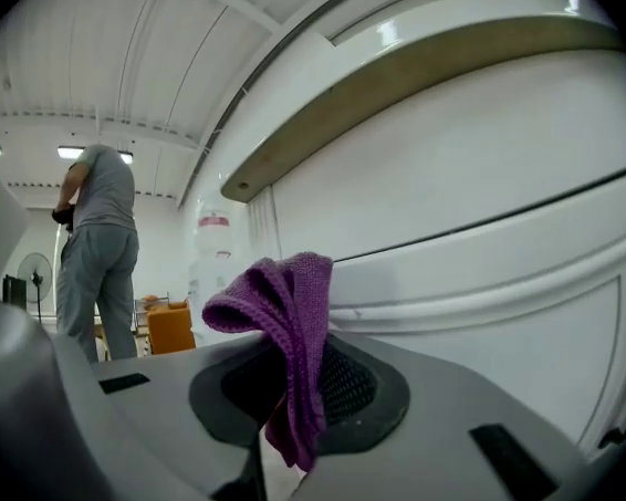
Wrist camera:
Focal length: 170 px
- Guess how far the cloth at x=287, y=338 is from the lens. (Unit: cm) Round it.
- 8 centimeters
- At what distance from the camera does the surface at x=169, y=268 appear? (Unit: cm) Round it.
- 270 centimeters
- The surface at x=304, y=204 or the surface at x=208, y=131, farther from camera?
- the surface at x=208, y=131
